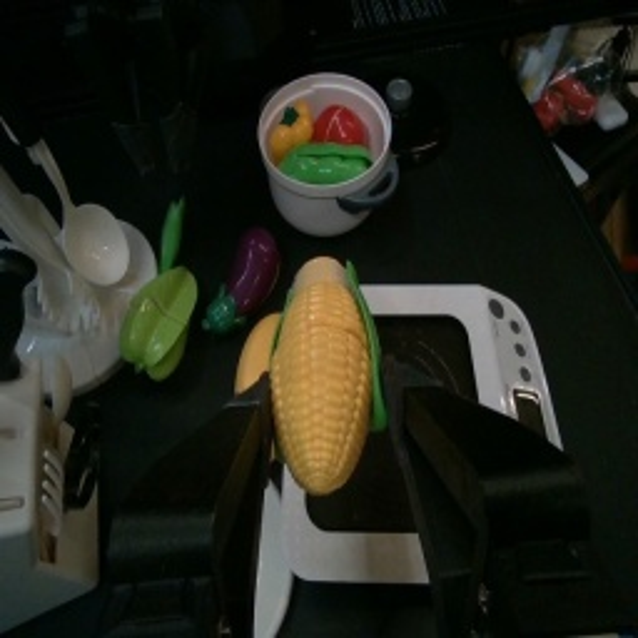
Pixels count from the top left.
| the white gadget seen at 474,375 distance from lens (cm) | 25.6 |
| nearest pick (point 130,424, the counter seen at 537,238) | point 130,424 |
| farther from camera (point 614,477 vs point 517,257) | point 517,257 |
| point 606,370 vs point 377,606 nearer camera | point 377,606 |
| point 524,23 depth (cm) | 47.1 |
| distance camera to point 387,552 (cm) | 21.3 |
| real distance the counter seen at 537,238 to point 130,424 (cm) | 35.3 |
